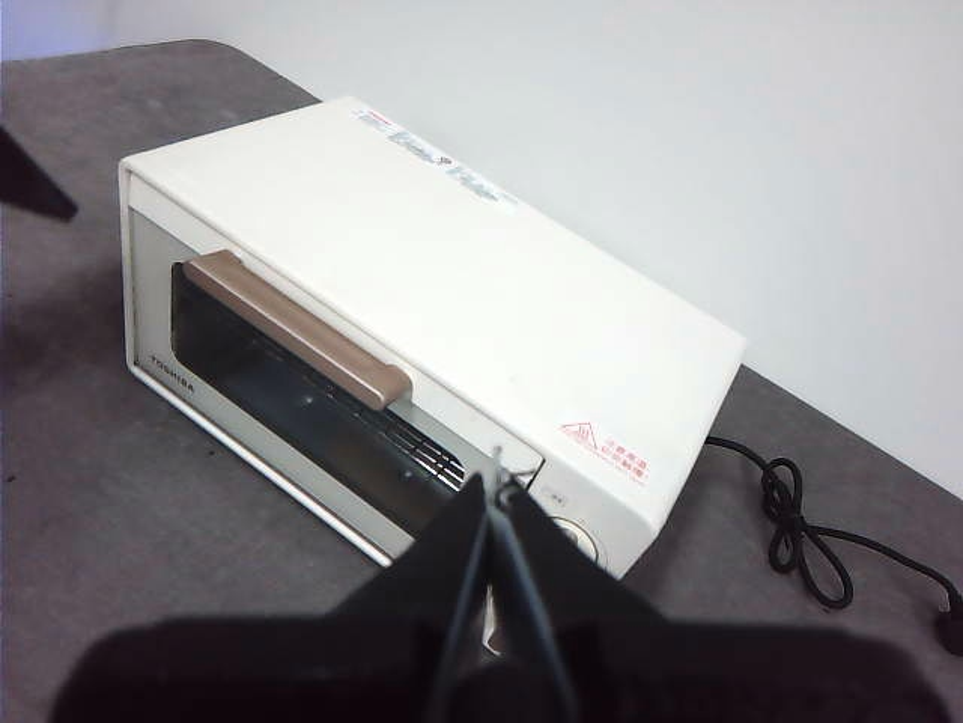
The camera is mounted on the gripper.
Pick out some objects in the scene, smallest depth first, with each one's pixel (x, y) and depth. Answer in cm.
- white toaster oven: [354, 311], 36.4 cm
- black power cord: [781, 485], 63.5 cm

